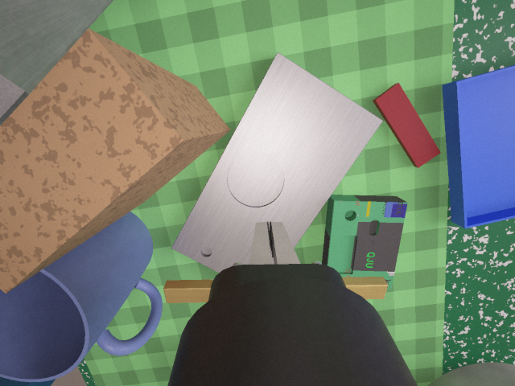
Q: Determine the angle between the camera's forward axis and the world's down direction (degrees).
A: 16°
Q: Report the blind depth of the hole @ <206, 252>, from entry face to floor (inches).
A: 0.2 inches
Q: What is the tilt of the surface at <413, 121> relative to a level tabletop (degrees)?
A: 0°
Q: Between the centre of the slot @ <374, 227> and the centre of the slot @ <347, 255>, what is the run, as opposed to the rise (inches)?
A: 1.4 inches
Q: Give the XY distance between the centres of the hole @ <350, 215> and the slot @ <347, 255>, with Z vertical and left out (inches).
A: 1.6 inches
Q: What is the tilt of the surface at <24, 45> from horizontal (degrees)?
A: 90°
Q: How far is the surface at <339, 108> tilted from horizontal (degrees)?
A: 0°
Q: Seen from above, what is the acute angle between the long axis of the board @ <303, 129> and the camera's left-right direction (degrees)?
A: 60°
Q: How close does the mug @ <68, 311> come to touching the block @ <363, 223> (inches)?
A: 6.1 inches
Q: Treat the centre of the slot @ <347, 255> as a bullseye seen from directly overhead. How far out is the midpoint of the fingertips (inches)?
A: 3.6 inches
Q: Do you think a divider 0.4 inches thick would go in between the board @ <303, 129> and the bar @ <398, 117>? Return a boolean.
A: False
